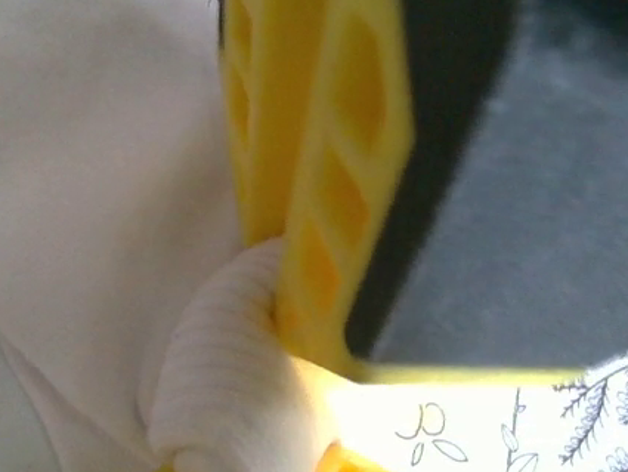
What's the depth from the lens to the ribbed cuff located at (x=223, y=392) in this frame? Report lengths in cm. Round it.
Somewhere near 8 centimetres.

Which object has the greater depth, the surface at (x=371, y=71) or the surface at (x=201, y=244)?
The surface at (x=201, y=244) is farther.

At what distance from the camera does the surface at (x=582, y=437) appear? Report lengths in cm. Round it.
14 centimetres.

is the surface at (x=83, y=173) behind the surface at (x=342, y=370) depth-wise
Yes

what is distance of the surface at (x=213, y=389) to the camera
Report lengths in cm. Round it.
About 8 centimetres from the camera.

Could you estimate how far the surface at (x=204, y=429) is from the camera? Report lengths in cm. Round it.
That's 7 centimetres.

